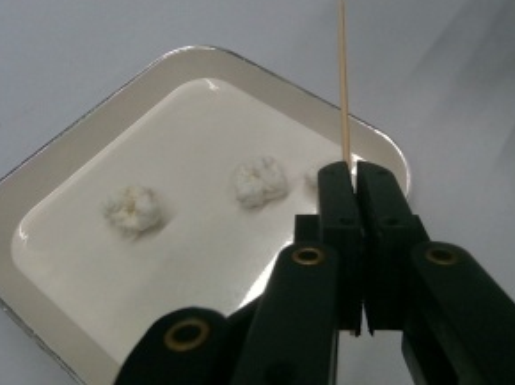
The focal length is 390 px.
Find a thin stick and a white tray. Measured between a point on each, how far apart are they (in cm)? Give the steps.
Thin stick: pixel (341, 20), depth: about 24.9 cm
White tray: pixel (206, 112), depth: about 21.1 cm
Difference across the image: about 10.1 cm
Depth difference = 24.9 - 21.1 = 3.8 cm
Total distance = sqrt(difference across the image^2 + depth difference^2) = sqrt(10.1^2 + 3.8^2) = 10.8 cm
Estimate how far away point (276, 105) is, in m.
0.210
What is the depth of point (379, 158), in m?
0.190
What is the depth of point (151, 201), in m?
0.171
